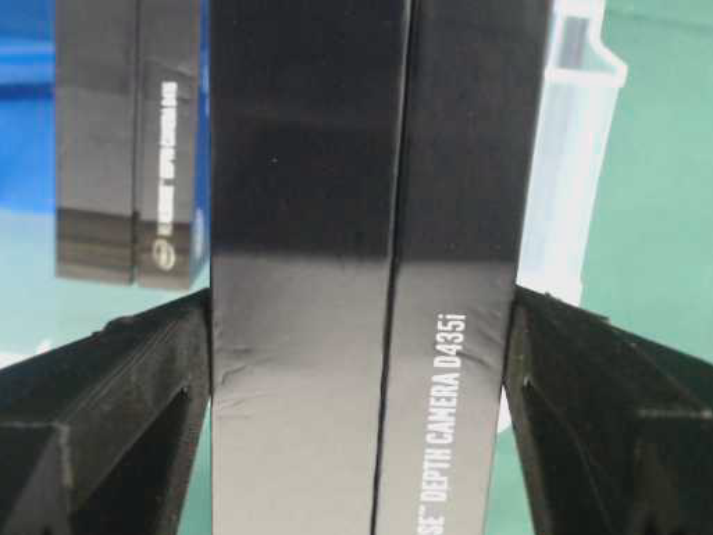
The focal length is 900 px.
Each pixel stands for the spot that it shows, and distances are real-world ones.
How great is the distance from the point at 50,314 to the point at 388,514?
0.259 m

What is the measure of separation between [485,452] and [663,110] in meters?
0.332

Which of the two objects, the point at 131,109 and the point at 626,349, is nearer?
the point at 626,349

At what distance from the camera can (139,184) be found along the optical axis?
1.148 ft

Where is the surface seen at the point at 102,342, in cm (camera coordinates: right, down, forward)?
(-3.4, 1.0, 12.0)

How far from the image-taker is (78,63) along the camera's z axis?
33.7 centimetres

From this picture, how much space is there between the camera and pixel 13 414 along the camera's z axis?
9.5cm

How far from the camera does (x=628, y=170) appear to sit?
1.477 feet

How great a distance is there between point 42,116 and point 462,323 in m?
0.349

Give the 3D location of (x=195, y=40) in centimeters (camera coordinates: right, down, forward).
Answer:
(-5.9, -8.3, 33.4)

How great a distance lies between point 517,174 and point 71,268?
264mm

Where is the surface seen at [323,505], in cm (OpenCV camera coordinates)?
(-0.6, 4.2, 15.8)

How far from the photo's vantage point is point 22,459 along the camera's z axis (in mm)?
85

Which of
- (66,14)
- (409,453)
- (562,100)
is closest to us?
(409,453)

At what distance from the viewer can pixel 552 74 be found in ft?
0.926

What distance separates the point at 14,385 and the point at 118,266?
26.4 centimetres

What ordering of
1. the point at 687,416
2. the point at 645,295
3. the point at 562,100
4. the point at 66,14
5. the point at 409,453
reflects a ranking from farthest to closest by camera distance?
the point at 645,295, the point at 66,14, the point at 562,100, the point at 409,453, the point at 687,416

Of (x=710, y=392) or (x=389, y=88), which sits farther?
(x=389, y=88)

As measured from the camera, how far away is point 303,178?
0.133 metres

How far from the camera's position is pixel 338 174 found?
133mm

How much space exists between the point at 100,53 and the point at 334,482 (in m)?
0.233

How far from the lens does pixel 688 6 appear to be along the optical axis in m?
0.424
